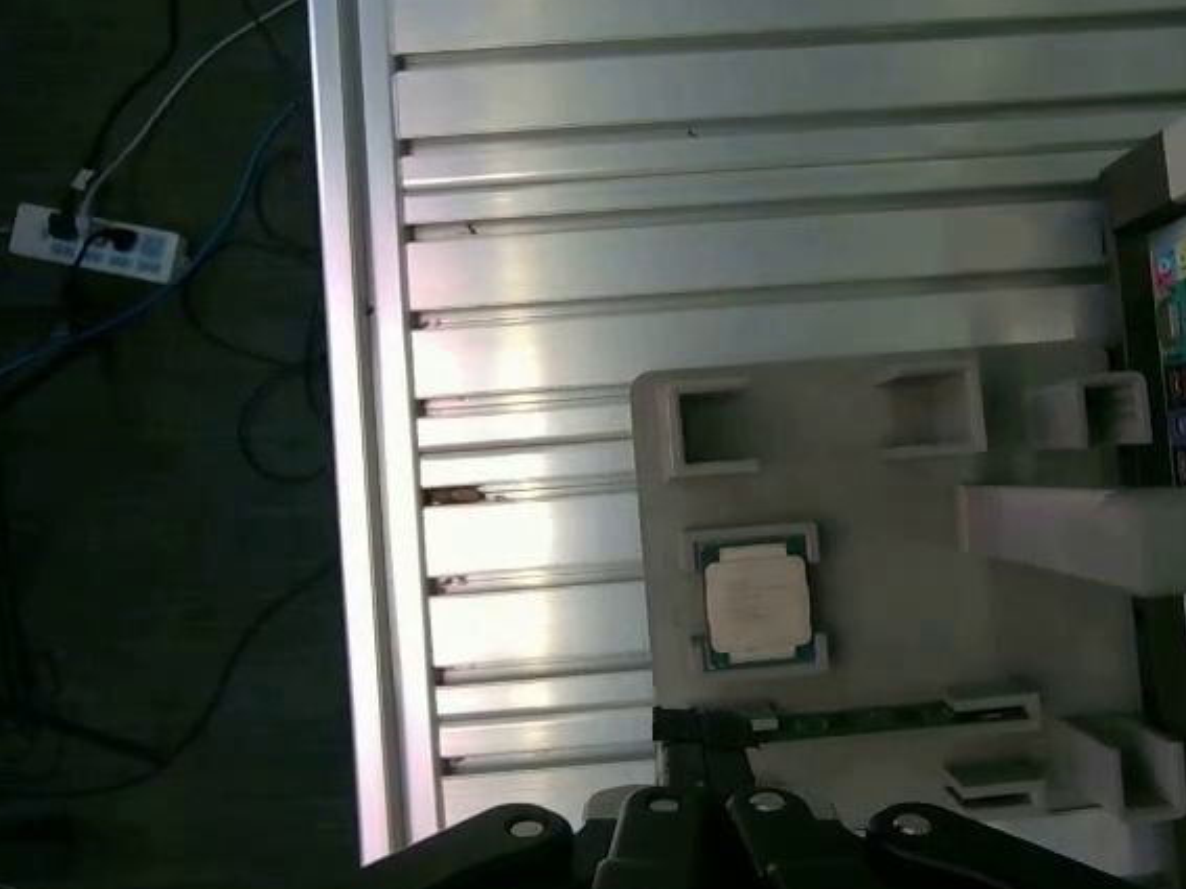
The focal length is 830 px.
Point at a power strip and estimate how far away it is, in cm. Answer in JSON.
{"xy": [93, 243], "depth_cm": 116.5}
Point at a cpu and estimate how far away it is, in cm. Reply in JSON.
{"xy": [758, 597], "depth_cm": 34.9}
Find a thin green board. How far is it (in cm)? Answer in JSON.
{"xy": [864, 718], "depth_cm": 35.6}
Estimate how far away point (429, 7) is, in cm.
37.7
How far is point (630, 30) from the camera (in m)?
0.379
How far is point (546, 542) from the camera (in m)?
0.369
